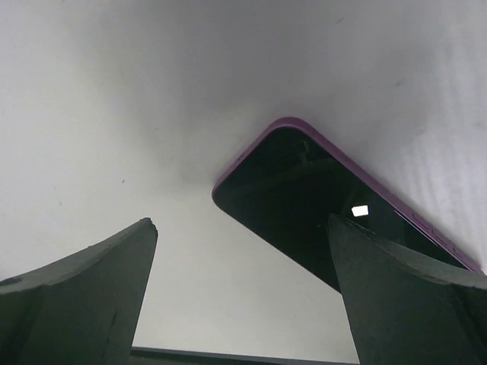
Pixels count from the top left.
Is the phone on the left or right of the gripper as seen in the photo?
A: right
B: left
A
